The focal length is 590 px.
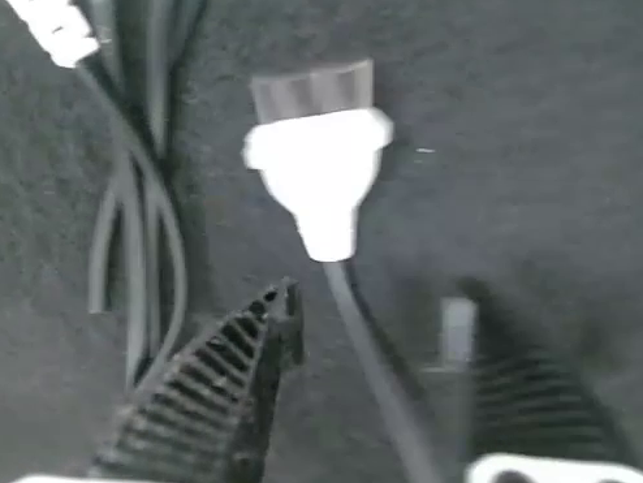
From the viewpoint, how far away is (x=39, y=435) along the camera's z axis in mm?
212

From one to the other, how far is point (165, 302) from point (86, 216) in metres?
0.03

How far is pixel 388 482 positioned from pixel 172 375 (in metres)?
0.13

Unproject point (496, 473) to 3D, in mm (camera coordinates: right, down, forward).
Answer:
(22, 30, 76)

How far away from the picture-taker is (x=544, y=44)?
12.6 cm

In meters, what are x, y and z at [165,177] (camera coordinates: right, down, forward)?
(-0.040, -0.017, 0.154)

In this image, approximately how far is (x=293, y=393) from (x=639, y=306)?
10.4cm

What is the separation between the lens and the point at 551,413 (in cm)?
8.9

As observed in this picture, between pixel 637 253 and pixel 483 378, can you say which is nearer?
pixel 483 378

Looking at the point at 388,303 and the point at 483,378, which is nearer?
the point at 483,378

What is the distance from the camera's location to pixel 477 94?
133 millimetres

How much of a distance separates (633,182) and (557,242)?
23mm

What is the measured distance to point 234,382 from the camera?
0.328 ft

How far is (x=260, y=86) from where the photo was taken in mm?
135

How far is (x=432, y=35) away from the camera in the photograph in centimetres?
12.8

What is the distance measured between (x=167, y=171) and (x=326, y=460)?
0.11 m

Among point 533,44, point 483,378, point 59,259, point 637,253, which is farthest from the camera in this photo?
point 59,259

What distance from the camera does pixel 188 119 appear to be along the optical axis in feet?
0.47

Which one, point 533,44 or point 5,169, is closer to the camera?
point 533,44

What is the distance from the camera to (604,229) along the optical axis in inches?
5.79

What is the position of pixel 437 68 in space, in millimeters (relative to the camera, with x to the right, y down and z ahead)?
(26, -39, 131)

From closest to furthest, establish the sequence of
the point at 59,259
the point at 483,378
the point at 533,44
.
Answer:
the point at 483,378 → the point at 533,44 → the point at 59,259
